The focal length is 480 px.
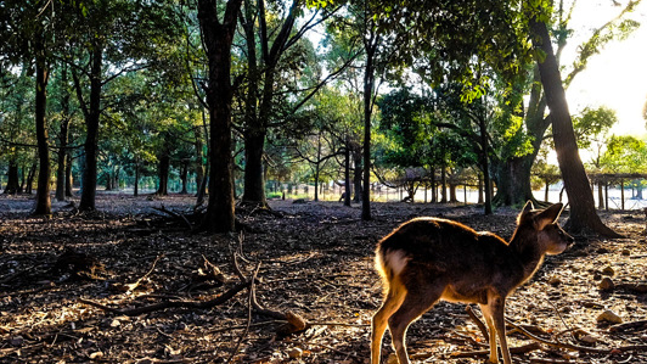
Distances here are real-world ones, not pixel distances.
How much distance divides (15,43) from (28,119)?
32.1 meters

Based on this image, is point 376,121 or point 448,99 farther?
point 376,121

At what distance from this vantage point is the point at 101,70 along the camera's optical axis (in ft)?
62.9

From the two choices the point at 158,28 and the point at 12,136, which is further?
the point at 12,136

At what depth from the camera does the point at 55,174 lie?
64.6m

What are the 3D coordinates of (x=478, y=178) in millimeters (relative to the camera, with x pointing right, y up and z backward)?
(13137, 341, -40123)

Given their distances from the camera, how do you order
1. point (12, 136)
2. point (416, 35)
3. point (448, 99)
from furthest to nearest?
point (12, 136)
point (448, 99)
point (416, 35)

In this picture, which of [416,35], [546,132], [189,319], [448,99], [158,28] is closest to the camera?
[189,319]

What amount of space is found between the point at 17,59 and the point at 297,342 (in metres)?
6.57

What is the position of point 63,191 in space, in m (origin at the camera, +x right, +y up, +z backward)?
(-19.75, -0.71, -36.47)

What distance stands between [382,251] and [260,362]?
60.8 inches

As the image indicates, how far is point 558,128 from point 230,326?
11147 mm

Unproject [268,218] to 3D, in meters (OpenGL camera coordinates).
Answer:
(-2.23, -1.46, -19.36)

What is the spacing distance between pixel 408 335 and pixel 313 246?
6.71 meters

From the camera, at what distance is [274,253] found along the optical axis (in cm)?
1041

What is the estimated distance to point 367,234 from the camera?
48.4 feet

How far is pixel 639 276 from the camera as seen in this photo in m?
7.76

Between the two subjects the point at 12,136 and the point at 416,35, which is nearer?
the point at 416,35

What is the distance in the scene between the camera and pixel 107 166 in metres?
63.9

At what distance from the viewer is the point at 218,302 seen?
6059 millimetres

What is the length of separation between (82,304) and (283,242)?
6.62m

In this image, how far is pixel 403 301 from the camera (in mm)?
3749

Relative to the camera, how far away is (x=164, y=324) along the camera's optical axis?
548cm
